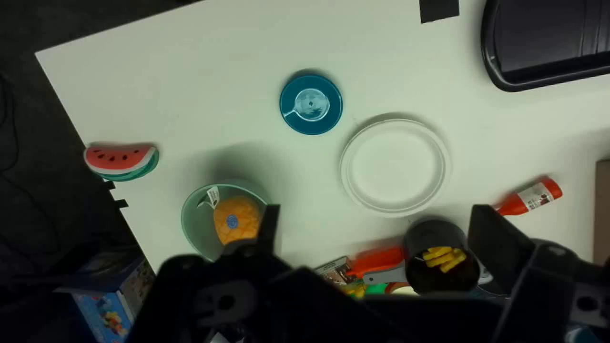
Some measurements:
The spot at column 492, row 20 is 2.8 centimetres above the table.
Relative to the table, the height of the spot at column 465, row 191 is 0.0 centimetres.
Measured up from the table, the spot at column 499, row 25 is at 1.6 centimetres.
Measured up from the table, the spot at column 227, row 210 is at 7.0 centimetres.
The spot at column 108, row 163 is 4.2 centimetres above the table.
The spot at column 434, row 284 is 5.7 centimetres above the table.
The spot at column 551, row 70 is 1.9 centimetres above the table.
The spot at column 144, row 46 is 0.0 centimetres above the table.
